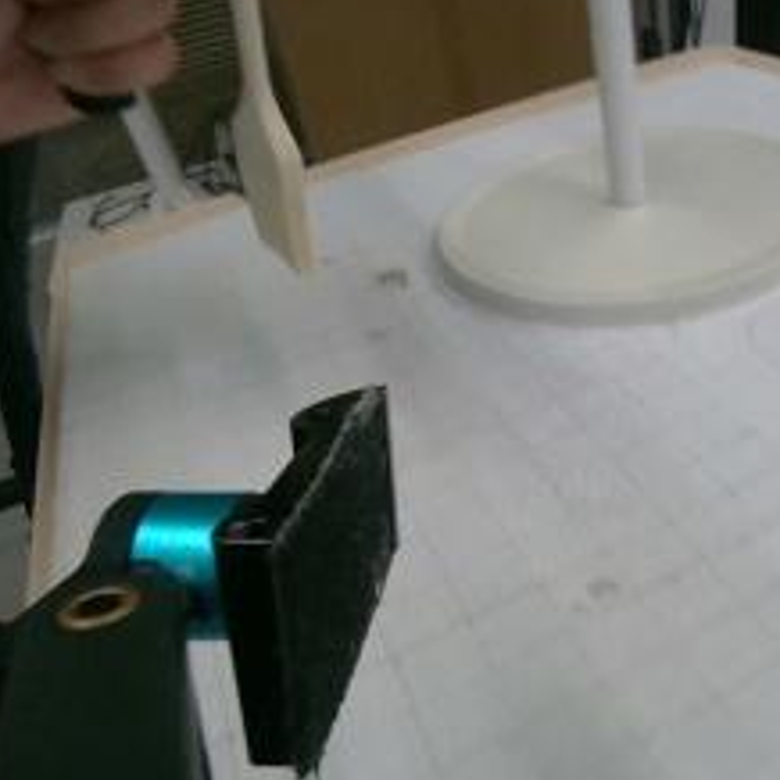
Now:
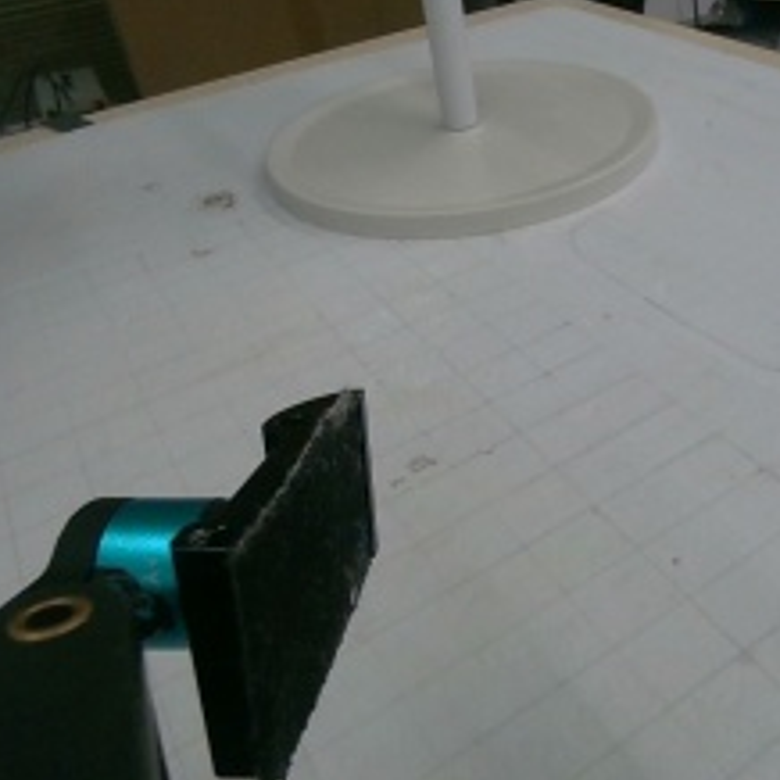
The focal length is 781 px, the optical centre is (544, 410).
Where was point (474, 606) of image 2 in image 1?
[664, 764]
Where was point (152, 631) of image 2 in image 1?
on the gripper
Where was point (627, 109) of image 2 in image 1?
out of view
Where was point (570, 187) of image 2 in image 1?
[747, 275]
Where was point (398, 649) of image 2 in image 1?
out of view
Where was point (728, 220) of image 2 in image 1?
out of view
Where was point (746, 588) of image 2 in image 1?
out of view
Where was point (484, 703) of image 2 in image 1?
out of view
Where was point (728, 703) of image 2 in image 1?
out of view
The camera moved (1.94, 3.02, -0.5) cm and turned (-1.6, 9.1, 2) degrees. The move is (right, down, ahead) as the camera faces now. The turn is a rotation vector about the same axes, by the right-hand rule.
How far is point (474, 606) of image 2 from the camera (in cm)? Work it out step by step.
Same point in image 1: (664, 764)
Lens distortion: small
With the camera's turn undone = (664, 764) rotated by (1.6, -9.1, -2) degrees = (550, 732)
Parallax in y = 732 - 606 = 126 px
Pixels from centre = 732 - 410 = 322 px
Depth = (focal length * move down - pixels from centre * move ahead) / parallax = (781 * 3.02 - 322 * (-0.5)) / 126 = (2358.62 - (-161)) / 126 = 2519.62 / 126 = 20.0 cm
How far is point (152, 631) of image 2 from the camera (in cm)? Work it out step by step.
Same point in image 1: it moves with the camera, so can't triangulate
Estimated depth ~ 7.2 cm
